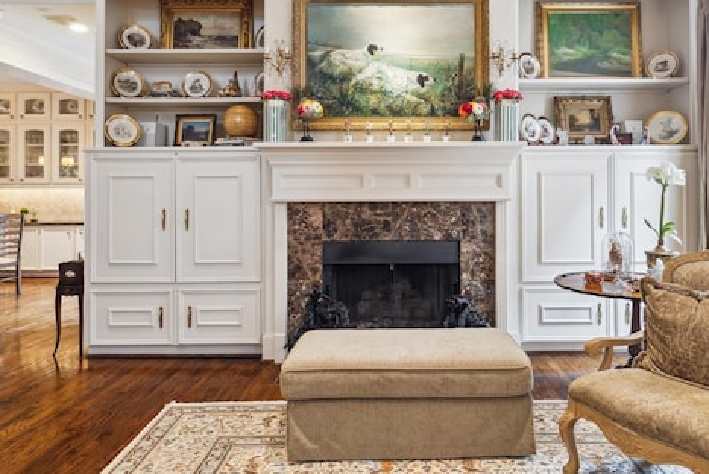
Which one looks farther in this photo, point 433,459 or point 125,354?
point 125,354

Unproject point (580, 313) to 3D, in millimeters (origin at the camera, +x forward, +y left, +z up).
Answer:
(3975, -1711, -577)

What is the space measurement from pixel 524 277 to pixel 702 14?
90.3 inches

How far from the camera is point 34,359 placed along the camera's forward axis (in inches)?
165

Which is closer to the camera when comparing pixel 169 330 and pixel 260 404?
pixel 260 404

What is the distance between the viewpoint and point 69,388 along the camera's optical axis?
3568 mm

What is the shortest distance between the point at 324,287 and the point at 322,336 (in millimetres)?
1317

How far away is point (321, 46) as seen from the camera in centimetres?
394

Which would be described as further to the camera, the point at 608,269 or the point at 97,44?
the point at 97,44

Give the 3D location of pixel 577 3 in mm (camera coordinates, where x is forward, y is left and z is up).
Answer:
(4087, -1795, 1875)

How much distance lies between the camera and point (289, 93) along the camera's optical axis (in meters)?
3.90

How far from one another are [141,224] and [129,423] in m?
1.59

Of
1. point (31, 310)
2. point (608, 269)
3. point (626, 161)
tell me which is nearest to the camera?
point (608, 269)

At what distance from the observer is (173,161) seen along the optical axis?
4051 millimetres

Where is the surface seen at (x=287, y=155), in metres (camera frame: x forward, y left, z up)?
(3.83, 0.47, 0.58)

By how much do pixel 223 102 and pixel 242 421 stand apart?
239 centimetres

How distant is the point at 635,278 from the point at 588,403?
1.18 meters

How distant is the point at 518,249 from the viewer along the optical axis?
3.97 meters

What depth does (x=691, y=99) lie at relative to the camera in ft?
12.7

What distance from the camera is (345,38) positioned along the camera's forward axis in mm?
3932

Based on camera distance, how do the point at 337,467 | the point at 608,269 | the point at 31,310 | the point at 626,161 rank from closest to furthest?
the point at 337,467
the point at 608,269
the point at 626,161
the point at 31,310

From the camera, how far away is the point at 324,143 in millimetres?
3776

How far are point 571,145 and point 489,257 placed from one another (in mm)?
1158
